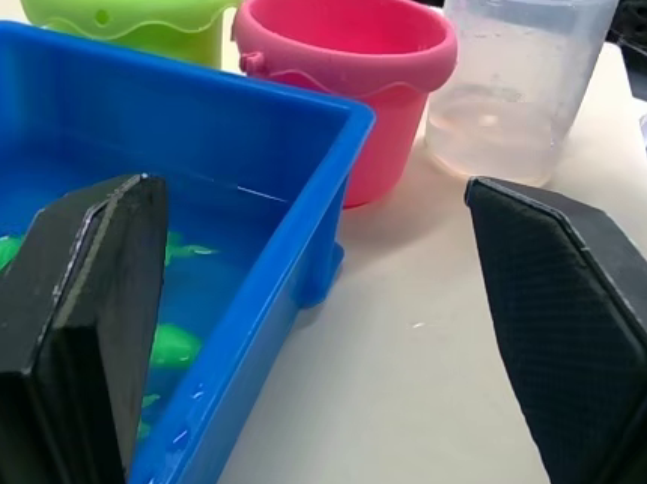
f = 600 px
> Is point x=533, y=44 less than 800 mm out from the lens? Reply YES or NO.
YES
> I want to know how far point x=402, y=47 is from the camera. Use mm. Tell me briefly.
349 mm, roughly.
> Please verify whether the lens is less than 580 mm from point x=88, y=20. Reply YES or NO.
YES
